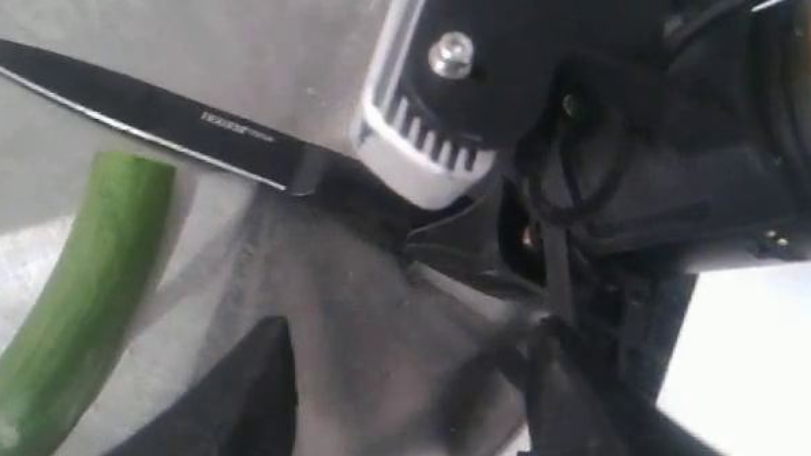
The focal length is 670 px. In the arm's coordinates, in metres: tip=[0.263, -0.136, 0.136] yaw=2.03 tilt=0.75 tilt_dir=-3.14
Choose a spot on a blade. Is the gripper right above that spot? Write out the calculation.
Blade: pixel (232, 142)
Going straight down, the gripper lands at: (274, 380)
Gap right in the image ~ -0.021 m
Gap up in the image ~ 0.079 m
Image right, in the arm's axes = (cos(yaw), sin(yaw)) = (cos(2.03), sin(2.03)) = (-0.443, 0.896)
Image up, in the arm's axes = (-sin(yaw), cos(yaw)) = (-0.896, -0.443)
Move = gap right * image right + gap up * image up = -0.021 * (-0.443, 0.896) + 0.079 * (-0.896, -0.443) = (-0.061, -0.054) m
Target = tip + move = (0.263, -0.136) + (-0.061, -0.054) = (0.202, -0.190) m
Distance to move = sqrt((-0.061)**2 + (-0.054)**2) = 0.081 m
Lined up (within 0.02 m)? 0.081 >= 0.02, so no
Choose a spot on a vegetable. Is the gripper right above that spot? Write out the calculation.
Vegetable: pixel (62, 354)
Going straight down, the gripper lands at: (274, 380)
Gap right in the image ~ -0.063 m
Gap up in the image ~ 0.006 m
Image right, in the arm's axes = (cos(yaw), sin(yaw)) = (cos(2.03), sin(2.03)) = (-0.443, 0.896)
Image up, in the arm's axes = (-sin(yaw), cos(yaw)) = (-0.896, -0.443)
Move = gap right * image right + gap up * image up = -0.063 * (-0.443, 0.896) + 0.006 * (-0.896, -0.443) = (0.023, -0.059) m
Target = tip + move = (0.263, -0.136) + (0.023, -0.059) = (0.286, -0.195) m
Distance to move = sqrt(0.023**2 + (-0.059)**2) = 0.063 m
Lined up (within 0.02 m)? 0.063 >= 0.02, so no
